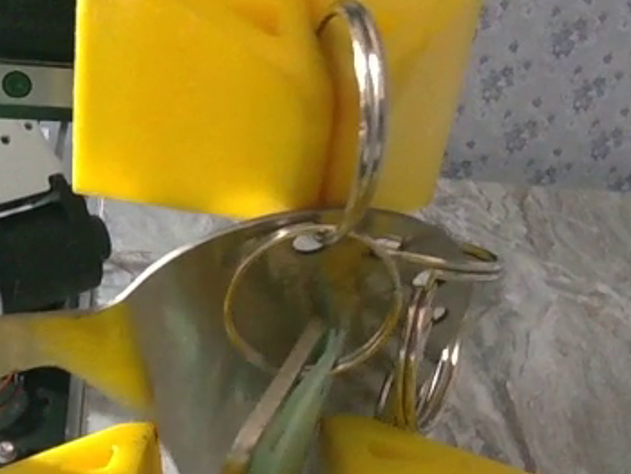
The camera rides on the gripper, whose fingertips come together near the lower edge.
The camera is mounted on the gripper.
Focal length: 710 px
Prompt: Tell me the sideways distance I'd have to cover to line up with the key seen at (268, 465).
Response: 0.003 m to the right

